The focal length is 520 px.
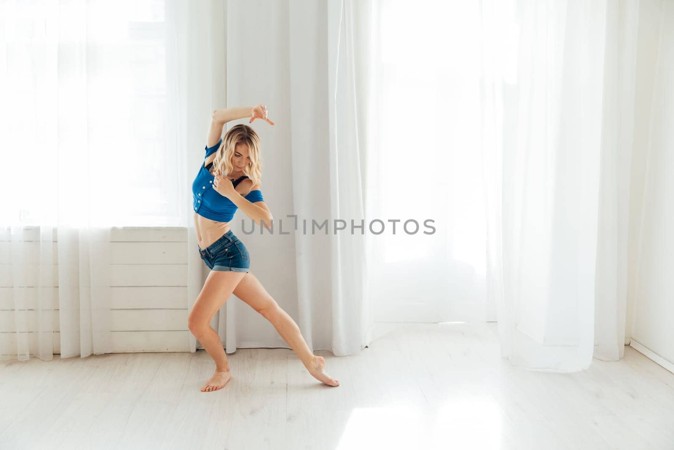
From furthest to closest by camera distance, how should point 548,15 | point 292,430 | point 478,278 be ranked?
point 478,278
point 548,15
point 292,430

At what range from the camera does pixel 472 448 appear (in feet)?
6.98

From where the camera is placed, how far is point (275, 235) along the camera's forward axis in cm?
304

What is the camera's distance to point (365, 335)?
10.2ft

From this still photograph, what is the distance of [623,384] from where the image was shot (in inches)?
106

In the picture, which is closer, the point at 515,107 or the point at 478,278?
the point at 515,107

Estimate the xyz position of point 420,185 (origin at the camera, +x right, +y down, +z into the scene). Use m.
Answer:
(0.52, -0.25, 3.28)

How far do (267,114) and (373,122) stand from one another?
629 millimetres

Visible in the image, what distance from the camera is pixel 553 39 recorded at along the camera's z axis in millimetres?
2740

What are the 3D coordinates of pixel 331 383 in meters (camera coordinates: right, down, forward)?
(-0.03, 0.80, 2.63)

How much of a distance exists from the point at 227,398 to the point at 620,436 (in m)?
1.75

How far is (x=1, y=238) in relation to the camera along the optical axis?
9.52 ft

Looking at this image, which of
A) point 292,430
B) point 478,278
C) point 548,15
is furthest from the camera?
point 478,278

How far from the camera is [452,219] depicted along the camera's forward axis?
10.8 ft

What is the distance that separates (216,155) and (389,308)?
1.55 meters

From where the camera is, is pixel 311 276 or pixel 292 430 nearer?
pixel 292 430

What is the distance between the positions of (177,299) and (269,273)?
1.81 feet

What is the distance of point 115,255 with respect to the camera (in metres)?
2.99

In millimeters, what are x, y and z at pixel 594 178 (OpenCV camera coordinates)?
(1373, -247, 2793)

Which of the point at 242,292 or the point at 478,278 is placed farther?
the point at 478,278

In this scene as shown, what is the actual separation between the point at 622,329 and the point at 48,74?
348 centimetres

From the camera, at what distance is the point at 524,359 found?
2859 millimetres

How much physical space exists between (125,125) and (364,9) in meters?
1.48
